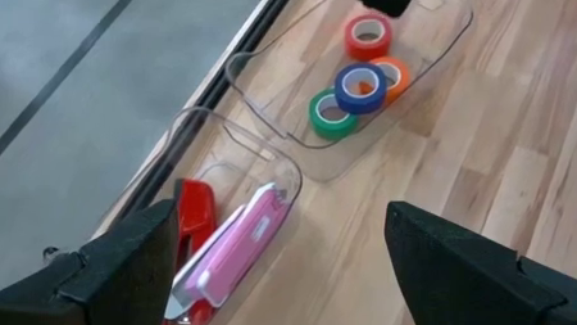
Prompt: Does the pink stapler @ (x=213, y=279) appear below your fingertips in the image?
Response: yes

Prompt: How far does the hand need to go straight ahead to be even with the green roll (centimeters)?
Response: 39.3

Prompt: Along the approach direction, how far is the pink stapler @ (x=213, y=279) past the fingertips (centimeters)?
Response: 20.3

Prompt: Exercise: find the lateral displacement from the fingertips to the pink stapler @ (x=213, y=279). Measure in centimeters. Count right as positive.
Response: -3.9

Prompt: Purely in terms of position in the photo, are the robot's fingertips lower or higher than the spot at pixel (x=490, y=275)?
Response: higher

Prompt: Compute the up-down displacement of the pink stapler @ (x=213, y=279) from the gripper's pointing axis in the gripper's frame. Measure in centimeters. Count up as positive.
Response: -16.8

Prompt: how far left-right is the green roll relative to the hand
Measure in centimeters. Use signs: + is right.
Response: +9.6

